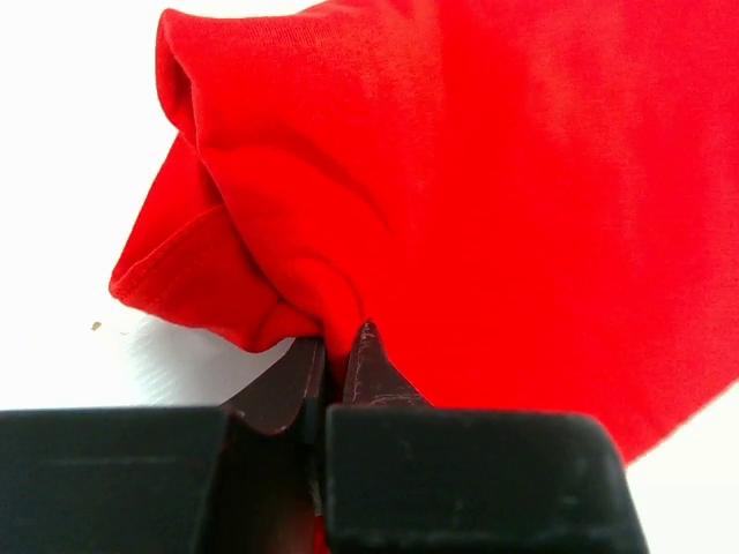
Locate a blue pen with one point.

The camera can't see the blue pen from here.

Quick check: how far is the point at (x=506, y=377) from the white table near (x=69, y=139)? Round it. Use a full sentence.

distance from the point at (x=506, y=377) to the white table near (x=69, y=139) is roughly 7 in

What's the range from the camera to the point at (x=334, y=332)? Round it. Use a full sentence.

By my estimate, the point at (x=334, y=332) is 5 in from the camera.

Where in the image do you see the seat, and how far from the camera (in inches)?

I don't see the seat anywhere in the frame.

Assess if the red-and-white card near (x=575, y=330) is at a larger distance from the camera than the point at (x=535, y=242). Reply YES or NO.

The camera can't see the red-and-white card from here.

